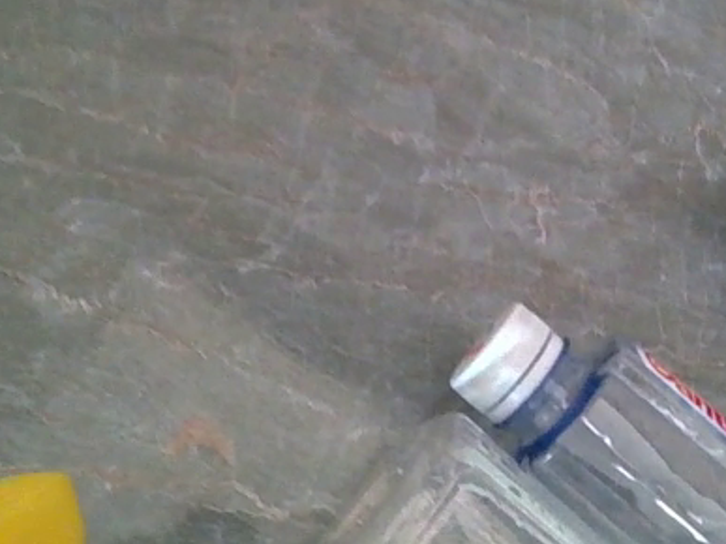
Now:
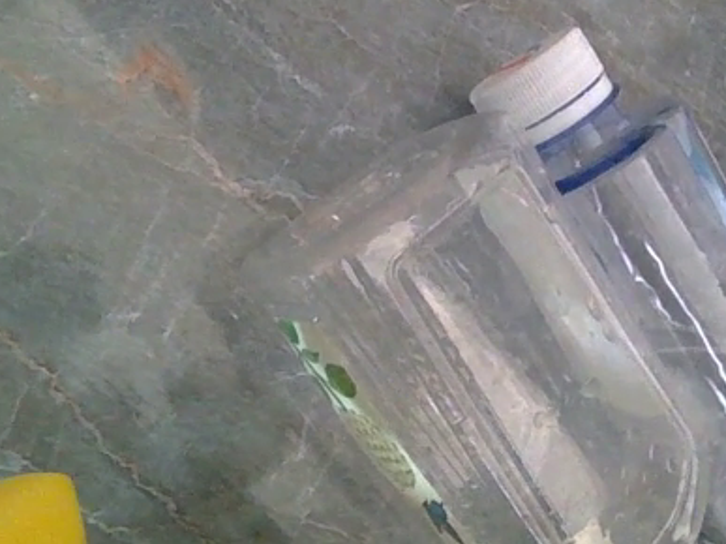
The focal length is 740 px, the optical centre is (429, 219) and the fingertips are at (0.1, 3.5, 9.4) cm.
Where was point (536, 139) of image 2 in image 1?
[509, 409]
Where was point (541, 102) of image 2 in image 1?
[503, 378]
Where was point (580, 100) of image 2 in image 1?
[537, 364]
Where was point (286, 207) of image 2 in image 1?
[321, 517]
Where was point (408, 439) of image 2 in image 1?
out of view
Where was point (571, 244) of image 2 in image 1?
[542, 516]
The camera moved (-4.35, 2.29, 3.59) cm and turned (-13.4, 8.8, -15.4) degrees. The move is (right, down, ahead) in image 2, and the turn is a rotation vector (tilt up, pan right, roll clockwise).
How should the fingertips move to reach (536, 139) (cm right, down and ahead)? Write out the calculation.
Same point in image 1: (509, 409)
Lens distortion: small
Corrected for the turn = (509, 409) rotated by (13.4, -8.8, 15.4) degrees = (366, 232)
Disparity in x = 366 − 536 = -170 px
Pixels from centre = 366 − 429 = -63 px
Depth = (focal length × move right − pixels from centre × move ahead) / disparity = (740 × (-4.35) − (-63) × 3.59) / (-170) = (-3219 − (-226.17)) / (-170) = -2992.83 / (-170) = 17.6 cm
Right of the camera = (x − centre x) × depth / focal length = (536 − 429) × 17.6 / 740 = 2.5 cm
Down from the camera = (y − centre y) × depth / focal length = (139 − 219) × 17.6 / 740 = -1.9 cm
From the fingertips = (right, down, depth) − fingertips = (2.5, -1.9, 17.6) − (0.1, 3.5, 9.4) = (2.4, -5.4, 8.2) cm
Would the fingertips close on that exact spot? no
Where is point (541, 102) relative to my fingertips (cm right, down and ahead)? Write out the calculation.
Same point in image 1: (503, 378)
Lens distortion: small
Corrected for the turn = (503, 378) rotated by (13.4, -8.8, 15.4) degrees = (369, 203)
Disparity in x = 369 − 541 = -172 px
Pixels from centre = 369 − 429 = -60 px
Depth = (focal length × move right − pixels from centre × move ahead) / disparity = (740 × (-4.35) − (-60) × 3.59) / (-172) = (-3219 − (-215.4)) / (-172) = -3003.6 / (-172) = 17.5 cm
Right of the camera = (x − centre x) × depth / focal length = (541 − 429) × 17.5 / 740 = 2.6 cm
Down from the camera = (y − centre y) × depth / focal length = (102 − 219) × 17.5 / 740 = -2.8 cm
From the fingertips = (right, down, depth) − fingertips = (2.6, -2.8, 17.5) − (0.1, 3.5, 9.4) = (2.5, -6.3, 8.1) cm
Would the fingertips close on that exact spot? no
